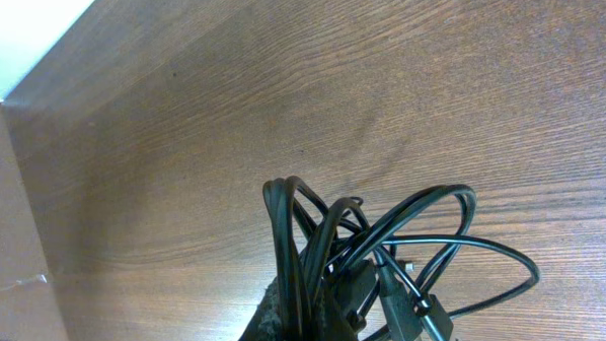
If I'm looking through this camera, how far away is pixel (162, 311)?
Roughly 539 mm.
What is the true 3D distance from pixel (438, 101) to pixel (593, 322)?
Roughly 196 mm.
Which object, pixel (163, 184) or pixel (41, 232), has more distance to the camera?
Pixel (41, 232).
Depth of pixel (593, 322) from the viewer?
Roughly 234 mm.
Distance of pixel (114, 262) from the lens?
Roughly 603 mm.
